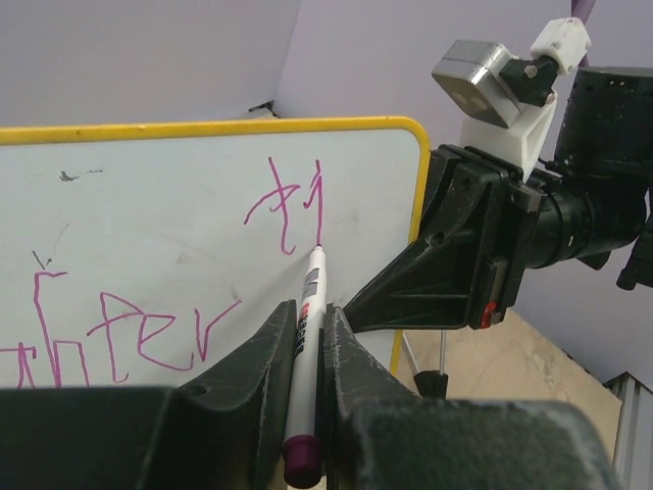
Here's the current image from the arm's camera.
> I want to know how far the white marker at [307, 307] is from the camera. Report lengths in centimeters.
It's 14.5 cm away.
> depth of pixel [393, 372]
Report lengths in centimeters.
Close to 8.7 cm.
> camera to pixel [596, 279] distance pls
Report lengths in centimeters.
I'd say 54.1 cm.
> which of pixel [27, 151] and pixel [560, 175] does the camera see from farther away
I think pixel [560, 175].
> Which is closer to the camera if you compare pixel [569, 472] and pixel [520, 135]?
Pixel [569, 472] is in front.
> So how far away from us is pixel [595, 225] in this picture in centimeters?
Around 24.0 cm.
